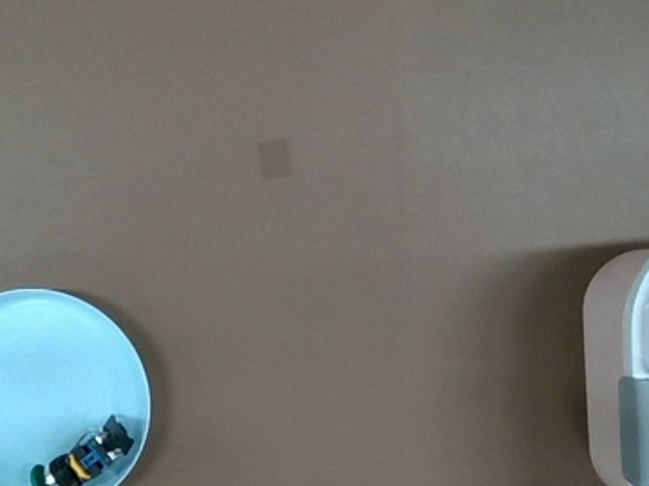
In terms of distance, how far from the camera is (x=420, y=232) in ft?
1.833

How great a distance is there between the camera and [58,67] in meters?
0.545

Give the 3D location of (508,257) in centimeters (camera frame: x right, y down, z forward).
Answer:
(14.2, 1.2, 56.2)

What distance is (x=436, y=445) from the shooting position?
0.561 meters

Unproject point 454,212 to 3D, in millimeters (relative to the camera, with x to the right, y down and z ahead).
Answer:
(100, -23, 559)

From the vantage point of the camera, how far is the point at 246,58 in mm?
551

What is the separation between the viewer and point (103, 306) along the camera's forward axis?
54.9 cm

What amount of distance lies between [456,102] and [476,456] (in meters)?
0.279

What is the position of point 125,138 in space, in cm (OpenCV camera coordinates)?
(-15.7, -8.3, 54.8)

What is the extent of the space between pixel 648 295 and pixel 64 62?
0.444 m

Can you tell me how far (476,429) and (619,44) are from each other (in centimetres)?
31.4

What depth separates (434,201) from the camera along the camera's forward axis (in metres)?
0.559

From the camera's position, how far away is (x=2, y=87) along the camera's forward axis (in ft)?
1.782

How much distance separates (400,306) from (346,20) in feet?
0.735

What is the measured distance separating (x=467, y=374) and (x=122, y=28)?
384 millimetres

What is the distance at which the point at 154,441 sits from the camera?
0.552m

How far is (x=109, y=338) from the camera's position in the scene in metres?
0.544

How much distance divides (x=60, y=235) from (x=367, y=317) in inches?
10.00
